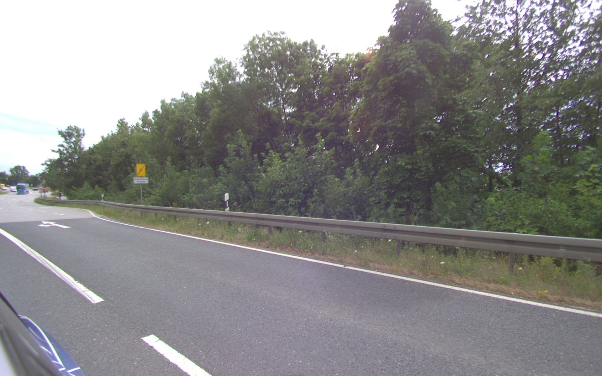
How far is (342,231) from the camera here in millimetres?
7107

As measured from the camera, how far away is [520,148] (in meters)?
11.8

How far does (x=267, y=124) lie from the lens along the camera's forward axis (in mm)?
25950

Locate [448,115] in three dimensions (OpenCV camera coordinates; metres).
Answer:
(4.20, -1.92, 8.63)

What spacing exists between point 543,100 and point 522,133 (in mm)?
2404

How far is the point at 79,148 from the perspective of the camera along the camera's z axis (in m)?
46.3

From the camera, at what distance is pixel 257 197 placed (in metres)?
12.4

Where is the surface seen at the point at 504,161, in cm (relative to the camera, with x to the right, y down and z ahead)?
(725, -88, 1090)

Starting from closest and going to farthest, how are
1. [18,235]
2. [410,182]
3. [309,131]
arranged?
1. [410,182]
2. [18,235]
3. [309,131]

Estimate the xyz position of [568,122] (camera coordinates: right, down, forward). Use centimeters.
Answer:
(974, -225, 1118)

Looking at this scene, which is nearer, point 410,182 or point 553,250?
point 553,250

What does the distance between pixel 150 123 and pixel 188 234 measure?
32650 mm

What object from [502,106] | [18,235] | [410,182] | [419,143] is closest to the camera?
[410,182]

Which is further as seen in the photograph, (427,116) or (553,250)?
(427,116)

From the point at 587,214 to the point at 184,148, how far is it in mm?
30657

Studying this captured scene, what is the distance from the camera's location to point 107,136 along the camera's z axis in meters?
48.4

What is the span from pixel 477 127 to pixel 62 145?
52595 millimetres

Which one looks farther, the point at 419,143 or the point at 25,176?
the point at 25,176

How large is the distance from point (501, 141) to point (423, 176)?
5067 mm

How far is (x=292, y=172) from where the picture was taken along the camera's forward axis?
11.5m

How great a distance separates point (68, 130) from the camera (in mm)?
45104

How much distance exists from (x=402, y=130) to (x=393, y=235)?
3.50 meters

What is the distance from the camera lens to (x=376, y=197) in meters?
9.66
